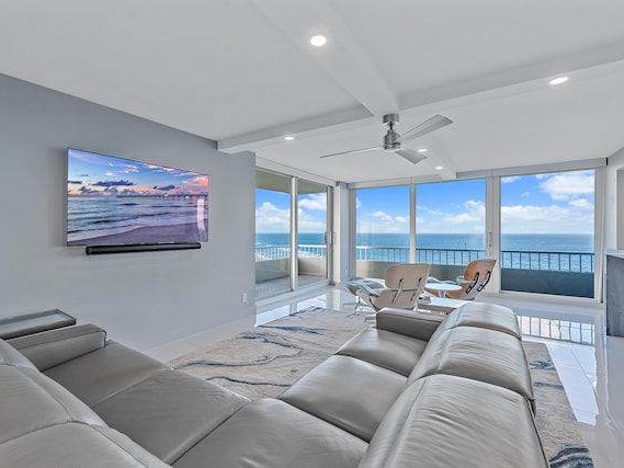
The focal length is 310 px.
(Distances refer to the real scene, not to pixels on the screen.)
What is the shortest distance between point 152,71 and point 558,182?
630 centimetres

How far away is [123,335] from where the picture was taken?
2.89m

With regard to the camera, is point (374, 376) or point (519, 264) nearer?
point (374, 376)

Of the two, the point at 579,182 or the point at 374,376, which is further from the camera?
the point at 579,182

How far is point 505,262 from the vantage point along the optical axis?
6011 millimetres

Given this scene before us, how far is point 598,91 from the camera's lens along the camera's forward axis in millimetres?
2576

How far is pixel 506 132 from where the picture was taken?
11.9 ft

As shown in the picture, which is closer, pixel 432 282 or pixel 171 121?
pixel 171 121

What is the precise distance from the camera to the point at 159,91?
8.12ft

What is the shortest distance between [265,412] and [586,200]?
20.6 ft

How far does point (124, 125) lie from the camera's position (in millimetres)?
2906

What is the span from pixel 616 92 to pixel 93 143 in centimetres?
437

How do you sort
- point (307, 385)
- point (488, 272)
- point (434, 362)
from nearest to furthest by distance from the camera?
point (434, 362) → point (307, 385) → point (488, 272)

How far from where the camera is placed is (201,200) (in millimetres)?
3566

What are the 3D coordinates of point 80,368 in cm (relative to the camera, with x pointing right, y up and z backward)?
(-124, -72, -163)

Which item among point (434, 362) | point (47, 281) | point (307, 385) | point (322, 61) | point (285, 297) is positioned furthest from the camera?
point (285, 297)

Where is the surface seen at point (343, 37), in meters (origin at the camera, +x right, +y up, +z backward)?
(0.17, 1.08, -1.73)

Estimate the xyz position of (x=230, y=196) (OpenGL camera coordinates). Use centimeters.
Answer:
(-106, 49, -404)

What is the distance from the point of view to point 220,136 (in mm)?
3645

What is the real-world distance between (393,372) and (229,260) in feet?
9.25

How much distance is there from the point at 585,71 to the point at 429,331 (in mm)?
1964

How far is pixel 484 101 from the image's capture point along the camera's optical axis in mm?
2507

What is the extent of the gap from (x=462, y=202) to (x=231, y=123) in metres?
4.84
